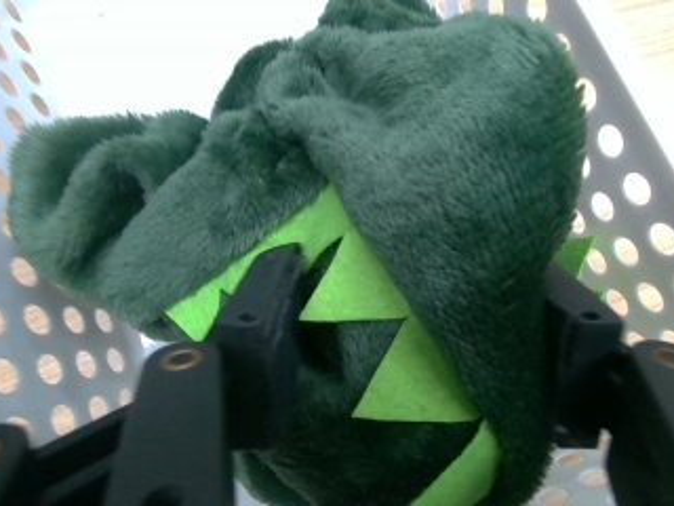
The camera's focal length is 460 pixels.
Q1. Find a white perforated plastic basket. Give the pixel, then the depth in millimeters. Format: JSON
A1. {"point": [643, 211], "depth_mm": 113}

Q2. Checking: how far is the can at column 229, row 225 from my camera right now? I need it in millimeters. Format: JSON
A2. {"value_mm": null}

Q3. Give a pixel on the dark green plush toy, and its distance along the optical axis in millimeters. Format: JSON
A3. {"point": [369, 211], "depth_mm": 70}

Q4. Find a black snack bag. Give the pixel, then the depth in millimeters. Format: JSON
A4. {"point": null, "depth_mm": null}

